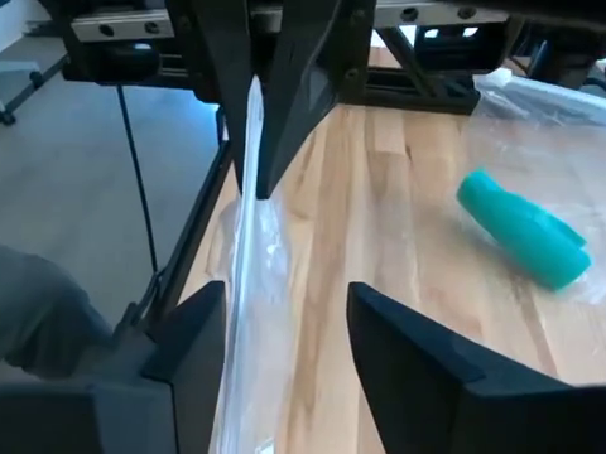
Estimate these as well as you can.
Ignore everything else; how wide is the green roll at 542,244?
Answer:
4.0 cm.
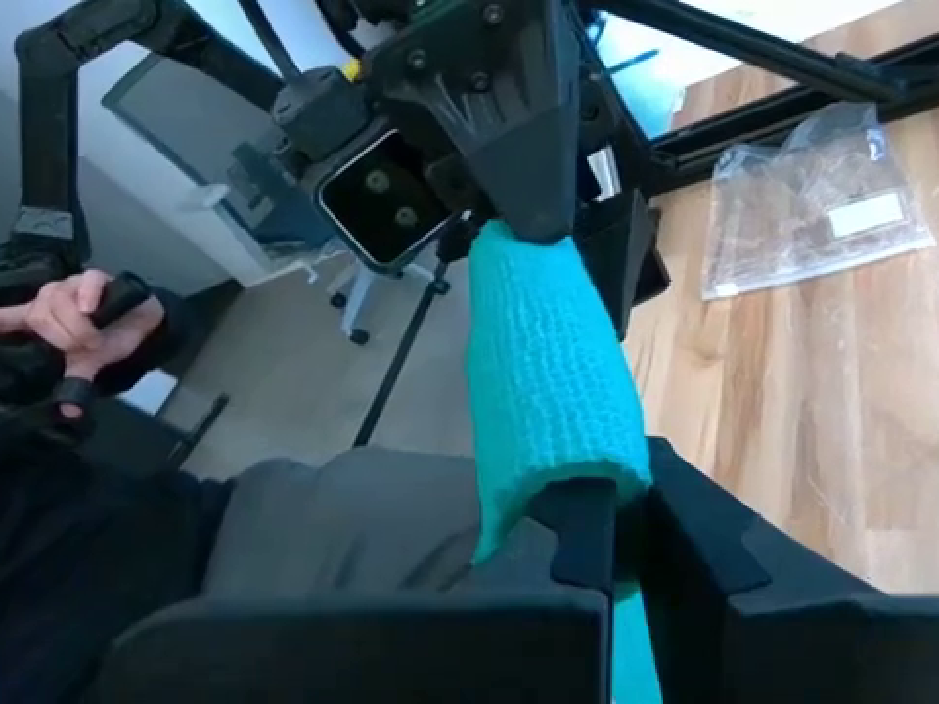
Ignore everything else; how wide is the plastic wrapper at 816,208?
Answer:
14.6 cm.
